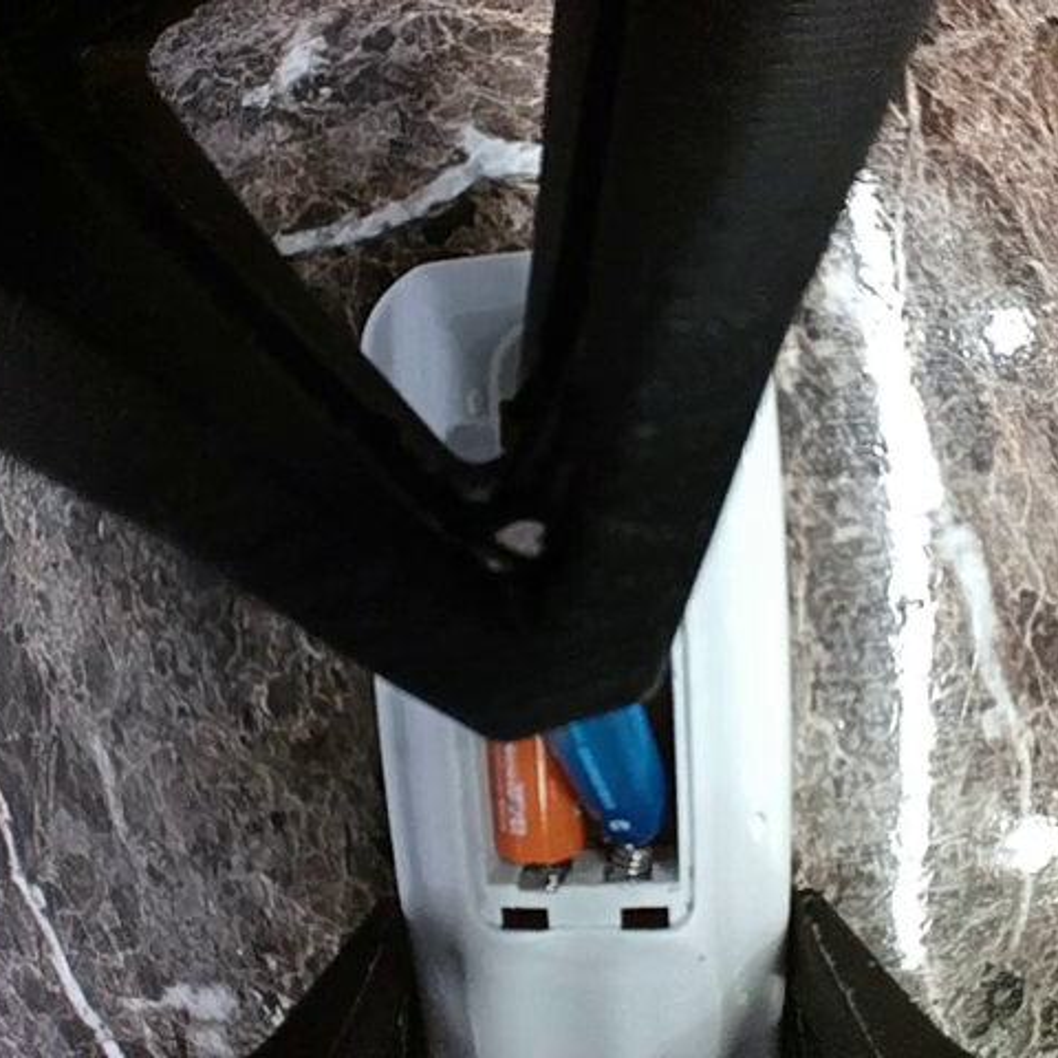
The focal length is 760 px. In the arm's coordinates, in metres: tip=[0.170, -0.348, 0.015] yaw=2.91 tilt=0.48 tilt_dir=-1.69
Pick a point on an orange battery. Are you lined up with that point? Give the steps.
Orange battery: pixel (538, 821)
Where the gripper would land: (603, 932)
Offset right in the image ~ -0.006 m
Offset up in the image ~ 0.021 m
Image right, in the arm's axes = (cos(yaw), sin(yaw)) = (cos(2.91), sin(2.91)) = (-0.973, 0.230)
Image up, in the arm's axes = (-sin(yaw), cos(yaw)) = (-0.230, -0.973)
Move = offset right * image right + offset up * image up = -0.006 * (-0.973, 0.230) + 0.021 * (-0.230, -0.973) = (0.001, -0.022) m
New position = tip + move = (0.170, -0.348) + (0.001, -0.022) = (0.171, -0.370) m
Length of the move = sqrt(0.001**2 + (-0.022)**2) = 0.022 m
Lined up (within 0.02 m)? 0.022 >= 0.02, so no
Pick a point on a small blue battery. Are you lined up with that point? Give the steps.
Small blue battery: pixel (611, 759)
Where the gripper would land: (603, 932)
Offset right in the image ~ 0.001 m
Offset up in the image ~ 0.029 m
Image right, in the arm's axes = (cos(yaw), sin(yaw)) = (cos(2.91), sin(2.91)) = (-0.973, 0.230)
Image up, in the arm's axes = (-sin(yaw), cos(yaw)) = (-0.230, -0.973)
Move = offset right * image right + offset up * image up = 0.001 * (-0.973, 0.230) + 0.029 * (-0.230, -0.973) = (-0.008, -0.028) m
New position = tip + move = (0.170, -0.348) + (-0.008, -0.028) = (0.162, -0.376) m
Length of the move = sqrt((-0.008)**2 + (-0.028)**2) = 0.029 m
Lined up (within 0.02 m)? 0.029 >= 0.02, so no
